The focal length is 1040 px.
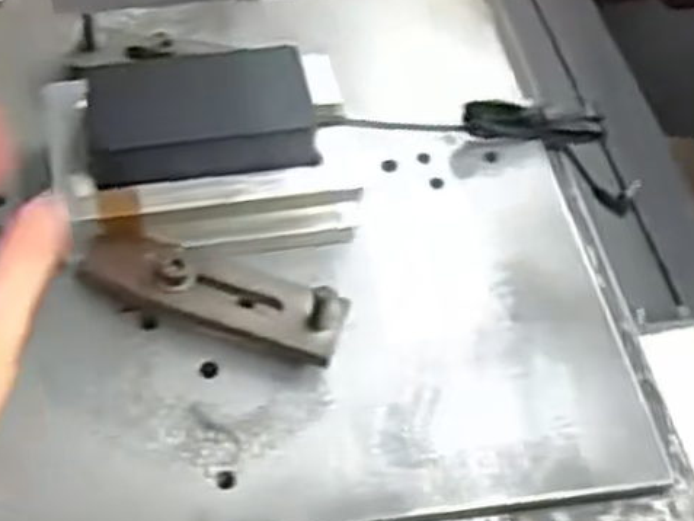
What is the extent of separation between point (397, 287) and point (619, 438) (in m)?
0.11

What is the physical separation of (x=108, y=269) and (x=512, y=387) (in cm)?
17.7

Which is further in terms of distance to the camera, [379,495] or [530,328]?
[530,328]

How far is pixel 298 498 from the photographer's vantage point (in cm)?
40.8

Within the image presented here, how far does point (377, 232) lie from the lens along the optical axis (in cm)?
48.1

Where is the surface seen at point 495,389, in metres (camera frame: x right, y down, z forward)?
(0.061, 0.054, 0.444)

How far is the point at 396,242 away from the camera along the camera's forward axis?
479 millimetres

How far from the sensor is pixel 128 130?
0.44 meters

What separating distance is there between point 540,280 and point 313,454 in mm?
136

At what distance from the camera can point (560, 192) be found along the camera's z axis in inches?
20.20

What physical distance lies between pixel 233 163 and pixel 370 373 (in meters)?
0.11

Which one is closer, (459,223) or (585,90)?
(459,223)

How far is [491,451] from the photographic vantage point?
427 millimetres

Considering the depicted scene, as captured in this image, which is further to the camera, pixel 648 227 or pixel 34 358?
pixel 648 227

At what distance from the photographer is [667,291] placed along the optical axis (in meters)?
0.59

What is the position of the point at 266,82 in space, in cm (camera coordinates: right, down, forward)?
(-3.5, -7.7, 45.2)

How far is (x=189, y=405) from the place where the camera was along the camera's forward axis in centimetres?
42.4

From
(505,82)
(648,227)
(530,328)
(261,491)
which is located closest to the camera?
(261,491)

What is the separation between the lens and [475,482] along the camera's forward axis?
419 mm

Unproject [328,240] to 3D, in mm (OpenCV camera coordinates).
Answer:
(-9, -9, 472)

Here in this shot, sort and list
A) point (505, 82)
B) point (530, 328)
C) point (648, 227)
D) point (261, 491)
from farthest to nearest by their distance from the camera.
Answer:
point (648, 227) > point (505, 82) > point (530, 328) > point (261, 491)

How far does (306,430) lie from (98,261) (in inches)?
4.48

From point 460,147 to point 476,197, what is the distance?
0.099ft
